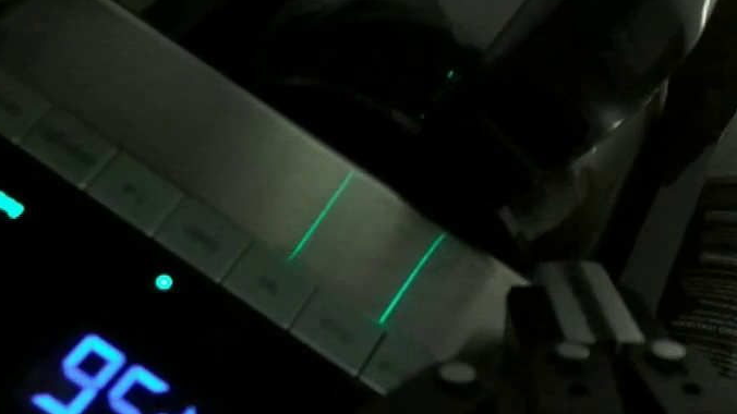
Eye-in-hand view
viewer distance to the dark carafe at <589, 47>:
17.2 centimetres
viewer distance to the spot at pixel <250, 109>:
18.0 centimetres
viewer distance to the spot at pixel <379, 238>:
17.2 centimetres
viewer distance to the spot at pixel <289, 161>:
17.6 centimetres
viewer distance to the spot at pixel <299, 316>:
15.7 centimetres
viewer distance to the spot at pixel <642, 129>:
27.9 centimetres
